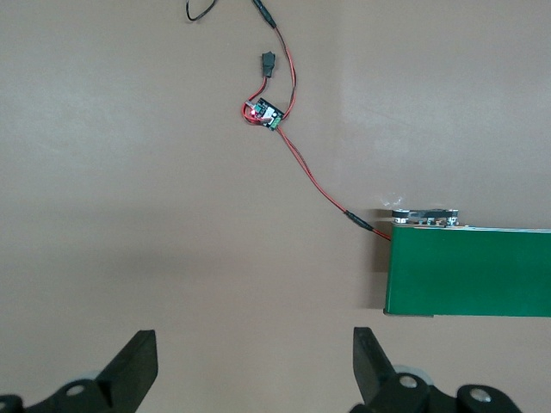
How far away from the viewer does the spot at [238, 162] sit?
=> ~581 mm
Need depth of the spot at [157, 36] from the camera.
=> ~546 mm
Work out how far the spot at [140, 322] is from the camera's viewpoint.
=> ~622 mm
What distance is the spot at [440, 175] from the camera at?
=> ~592 mm
How far into the scene is the spot at [0, 145], counting from the camera?
=> ~567 mm
how about the spot at [327, 233], is it farther than 300 mm from the camera
=> yes
What's the straight distance from the spot at [0, 145] over to the spot at [262, 237]?
=> ~476 mm
How far does the spot at [262, 237] lie from the point of view of this shot?
=> ~603 mm
